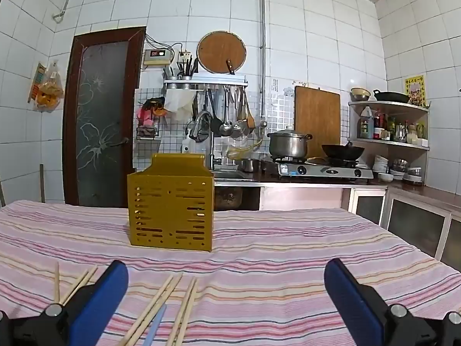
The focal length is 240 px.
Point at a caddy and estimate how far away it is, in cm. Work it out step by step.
Position in the image: (171, 207)
Endpoints: (127, 202), (214, 202)
Span in pixels = 214 - 127 = 87 px
True span ≈ 15.3 cm
Depth = focal length × true span / span in pixels = 240 × 15.3 / 87 = 42.2 cm
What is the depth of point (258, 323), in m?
0.222
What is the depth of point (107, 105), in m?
1.577
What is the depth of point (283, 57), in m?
1.658
